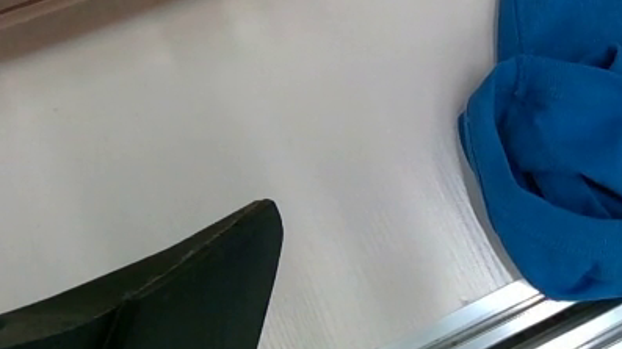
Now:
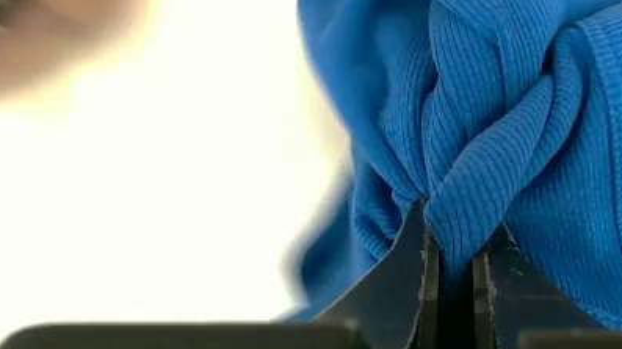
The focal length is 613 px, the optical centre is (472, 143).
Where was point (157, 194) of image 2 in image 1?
[305, 95]
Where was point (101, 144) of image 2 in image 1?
[253, 54]
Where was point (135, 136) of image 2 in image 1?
[287, 47]
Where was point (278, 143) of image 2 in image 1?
[414, 53]
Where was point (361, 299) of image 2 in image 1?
on the gripper
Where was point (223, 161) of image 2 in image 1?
[366, 68]
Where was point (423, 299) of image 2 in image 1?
on the gripper
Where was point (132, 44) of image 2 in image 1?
out of view
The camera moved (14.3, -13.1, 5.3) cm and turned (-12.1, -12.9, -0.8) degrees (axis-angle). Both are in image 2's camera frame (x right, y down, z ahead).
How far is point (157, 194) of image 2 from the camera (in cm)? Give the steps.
In image 1: (305, 95)
Lens distortion: small
Corrected for the turn = (305, 95) rotated by (12.1, 12.9, 0.8) degrees = (445, -37)
Parallax in x = 445 − 157 = 288 px
Pixels from centre = 445 − 472 = -27 px
Depth = (focal length × move right − pixels from centre × move ahead) / parallax = (613 × 14.3 − (-27) × 5.3) / 288 = (8765.9 − (-143.1)) / 288 = 8909 / 288 = 30.9 cm
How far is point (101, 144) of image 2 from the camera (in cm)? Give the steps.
In image 1: (253, 54)
Lens distortion: small
Corrected for the turn = (253, 54) rotated by (12.1, 12.9, 0.8) degrees = (394, -78)
Parallax in x = 394 − 101 = 293 px
Pixels from centre = 394 − 472 = -78 px
Depth = (focal length × move right − pixels from centre × move ahead) / parallax = (613 × 14.3 − (-78) × 5.3) / 293 = (8765.9 − (-413.4)) / 293 = 9179.3 / 293 = 31.3 cm
